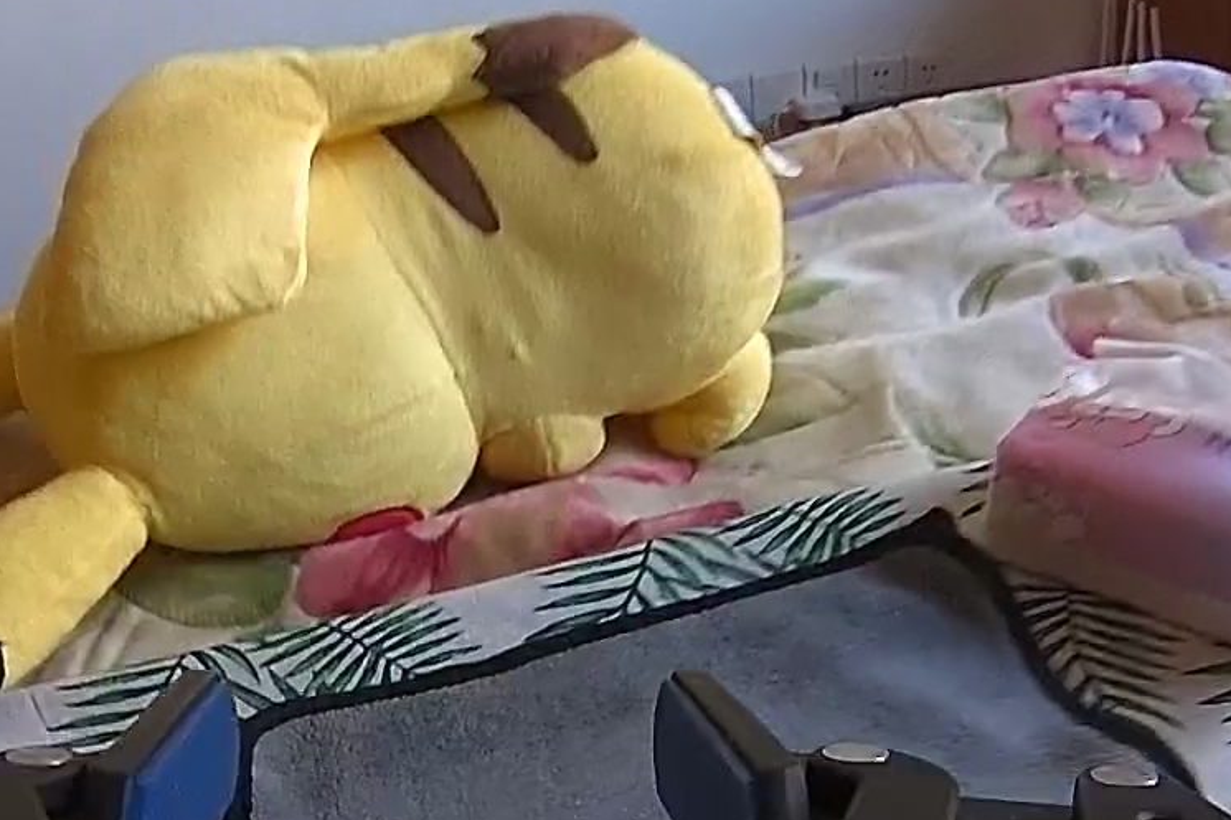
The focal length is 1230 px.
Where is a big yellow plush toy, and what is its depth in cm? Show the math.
Location: (319, 287)
Edges: (186, 58), (344, 523)
Apparent span = sqrt((344 - 186)^2 + (523 - 58)^2) = 491 px
Actual span ≈ 22.8 cm
Depth = focal length * actual span / apparent span = 1230 * 22.8 / 491 = 57.1 cm
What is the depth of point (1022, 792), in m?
0.345
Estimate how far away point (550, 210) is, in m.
0.567
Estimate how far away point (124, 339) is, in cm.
50.0
